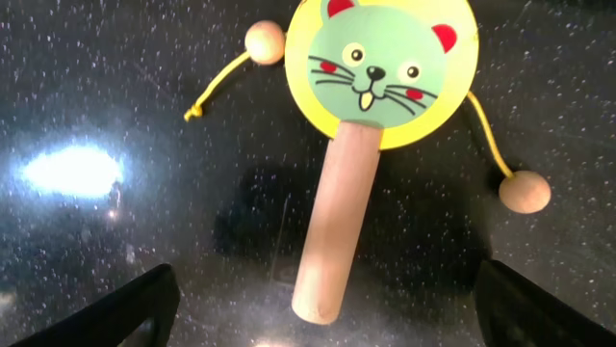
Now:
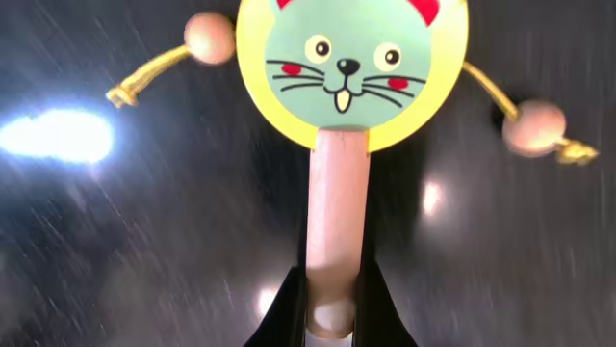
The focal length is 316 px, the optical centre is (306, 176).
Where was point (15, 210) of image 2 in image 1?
[79, 271]
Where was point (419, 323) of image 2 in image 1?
out of view
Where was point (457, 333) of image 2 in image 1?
out of view
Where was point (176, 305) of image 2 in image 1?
out of view
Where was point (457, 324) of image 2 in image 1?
out of view
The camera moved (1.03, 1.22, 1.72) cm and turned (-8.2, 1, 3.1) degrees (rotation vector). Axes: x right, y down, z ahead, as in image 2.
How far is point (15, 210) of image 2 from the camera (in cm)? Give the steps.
Match in image 1: (79, 271)
Lens distortion: small
With the camera's turn undone = (79, 271) rotated by (8.2, -1, -3.1) degrees = (83, 236)
Parallax in x = 83 − 15 = 68 px
Pixels from centre = 83 − 306 = -223 px
Depth = (focal length × move right − pixels from centre × move ahead) ÷ parallax = (316 × 1.03 − (-223) × 1.72) ÷ 68 = (325.48 − (-383.56)) ÷ 68 = 709.04 ÷ 68 = 10.4 cm
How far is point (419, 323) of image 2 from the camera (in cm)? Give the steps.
Match in image 1: out of view, so can't triangulate
Estimated depth ≈ 10.6 cm
